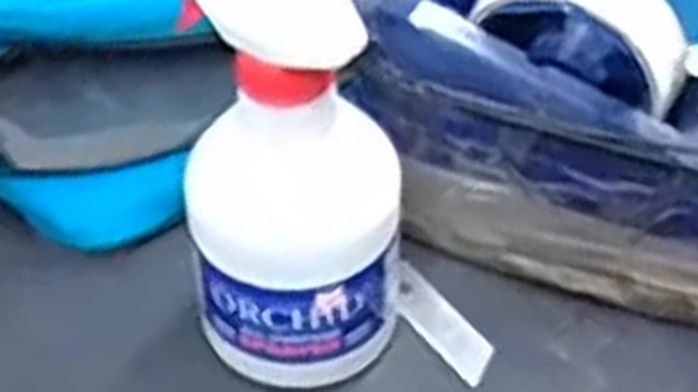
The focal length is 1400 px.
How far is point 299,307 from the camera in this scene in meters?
0.509

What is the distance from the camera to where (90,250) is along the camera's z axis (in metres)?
0.590

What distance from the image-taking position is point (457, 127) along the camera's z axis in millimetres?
542

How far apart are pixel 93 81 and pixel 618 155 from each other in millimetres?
270

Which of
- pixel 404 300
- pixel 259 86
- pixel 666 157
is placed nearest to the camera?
pixel 259 86

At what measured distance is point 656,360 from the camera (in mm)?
555

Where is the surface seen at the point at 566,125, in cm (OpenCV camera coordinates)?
(8.0, -2.6, 52.8)

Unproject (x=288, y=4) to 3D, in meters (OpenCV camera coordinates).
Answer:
(-0.019, -0.061, 0.446)

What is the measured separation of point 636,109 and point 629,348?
98 mm

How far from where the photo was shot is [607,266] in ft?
1.841

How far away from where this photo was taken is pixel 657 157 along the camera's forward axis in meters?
0.520

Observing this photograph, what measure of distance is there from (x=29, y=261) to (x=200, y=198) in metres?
0.126

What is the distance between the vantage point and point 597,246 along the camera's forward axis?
1.825 ft

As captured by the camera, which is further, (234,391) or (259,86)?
(234,391)

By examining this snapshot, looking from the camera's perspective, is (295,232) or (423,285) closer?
(295,232)

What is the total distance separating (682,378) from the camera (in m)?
0.548

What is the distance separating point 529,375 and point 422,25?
14.4 cm

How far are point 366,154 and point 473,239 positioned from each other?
92 millimetres

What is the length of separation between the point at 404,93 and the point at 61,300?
16.9 centimetres

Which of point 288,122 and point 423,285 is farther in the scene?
point 423,285

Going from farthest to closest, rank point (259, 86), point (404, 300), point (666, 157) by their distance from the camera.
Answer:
point (404, 300) → point (666, 157) → point (259, 86)

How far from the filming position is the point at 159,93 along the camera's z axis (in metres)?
0.661

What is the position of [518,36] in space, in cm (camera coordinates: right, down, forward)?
(6.5, -6.1, 54.4)
